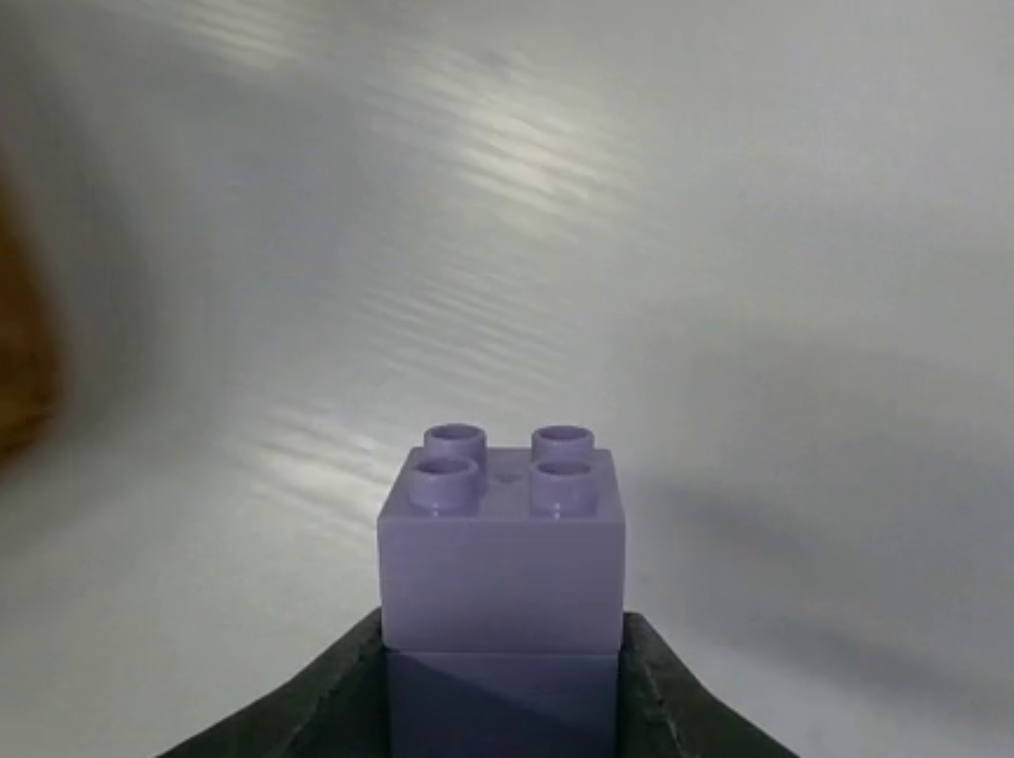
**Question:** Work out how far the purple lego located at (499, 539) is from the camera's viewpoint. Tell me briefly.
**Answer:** That's 11.8 centimeters.

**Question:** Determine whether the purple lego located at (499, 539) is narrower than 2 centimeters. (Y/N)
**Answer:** N.

